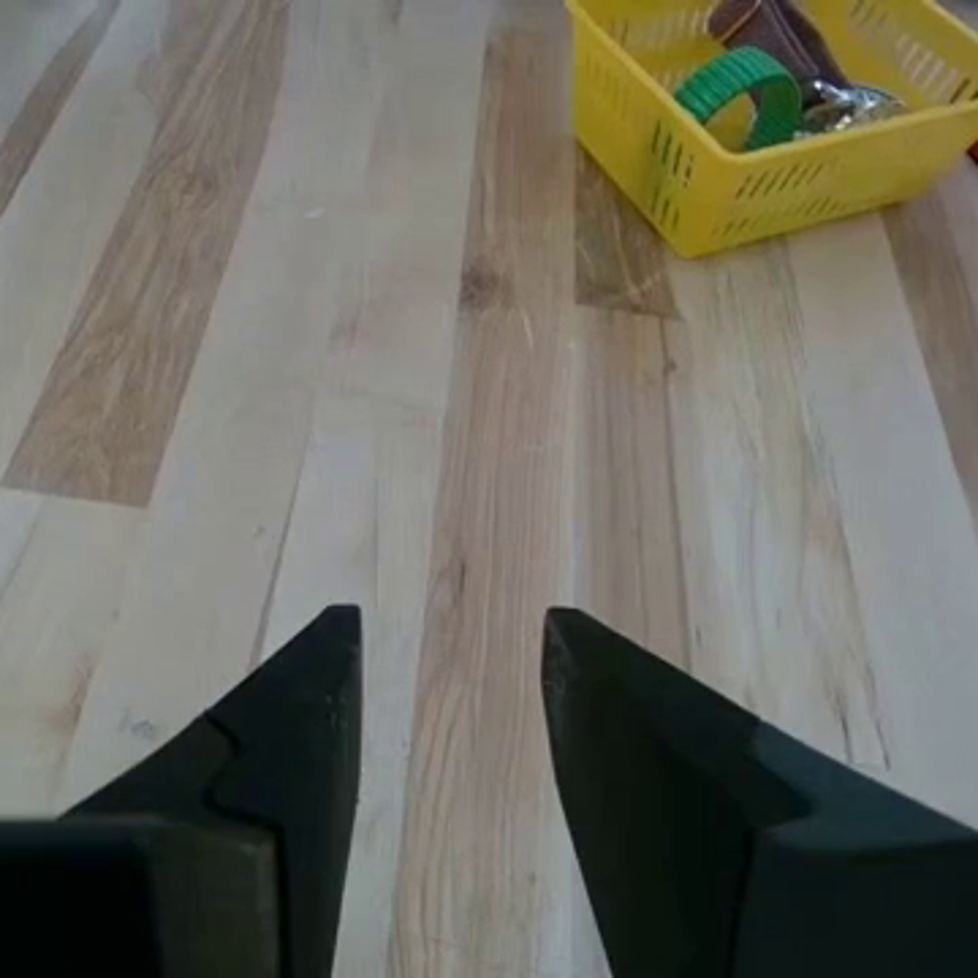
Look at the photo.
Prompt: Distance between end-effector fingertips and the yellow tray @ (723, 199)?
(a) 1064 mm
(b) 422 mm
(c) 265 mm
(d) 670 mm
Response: (c)

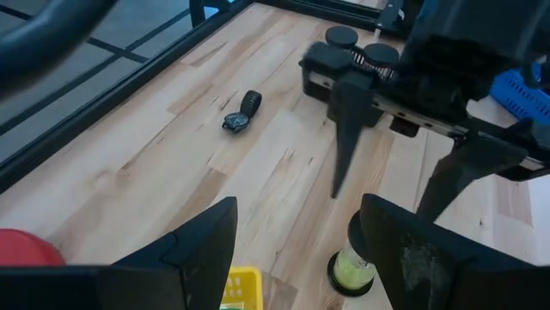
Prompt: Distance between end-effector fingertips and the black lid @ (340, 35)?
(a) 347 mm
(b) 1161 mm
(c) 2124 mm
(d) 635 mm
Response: (a)

